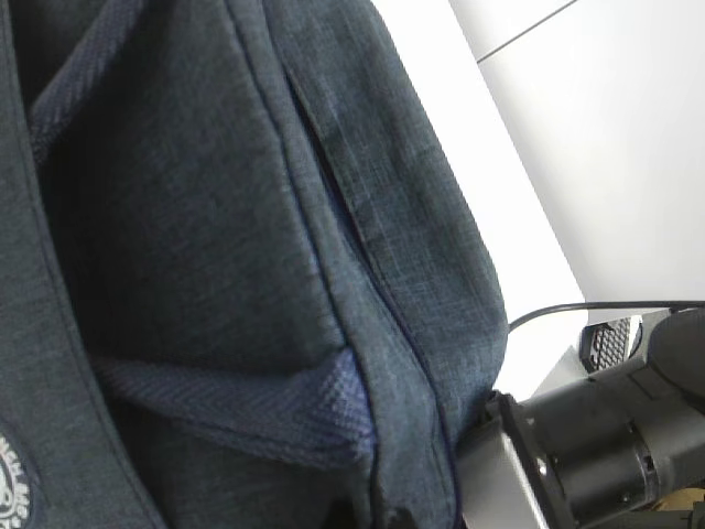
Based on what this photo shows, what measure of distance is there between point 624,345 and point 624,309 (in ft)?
1.08

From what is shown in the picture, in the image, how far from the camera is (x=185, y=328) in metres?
0.13

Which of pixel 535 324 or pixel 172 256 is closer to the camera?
pixel 172 256

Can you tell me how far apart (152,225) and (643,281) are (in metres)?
0.72

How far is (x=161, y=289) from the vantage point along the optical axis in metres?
0.14

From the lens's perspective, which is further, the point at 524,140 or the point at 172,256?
the point at 524,140

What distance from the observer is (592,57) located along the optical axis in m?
0.69

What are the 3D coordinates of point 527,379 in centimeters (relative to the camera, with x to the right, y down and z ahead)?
(18.2, 13.9, 56.6)

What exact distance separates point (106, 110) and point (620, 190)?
27.59 inches

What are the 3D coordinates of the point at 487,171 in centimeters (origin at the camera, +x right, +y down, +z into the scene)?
(17.0, -9.4, 68.2)

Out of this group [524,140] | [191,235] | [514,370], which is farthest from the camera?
[524,140]

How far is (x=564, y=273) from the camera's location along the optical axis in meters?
0.73

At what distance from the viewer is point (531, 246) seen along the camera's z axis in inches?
27.24

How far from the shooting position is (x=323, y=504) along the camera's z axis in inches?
4.53

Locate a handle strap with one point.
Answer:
(253, 408)

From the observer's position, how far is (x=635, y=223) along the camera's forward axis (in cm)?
70.1

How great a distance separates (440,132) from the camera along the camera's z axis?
0.63 m

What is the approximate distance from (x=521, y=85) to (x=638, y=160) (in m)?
0.18
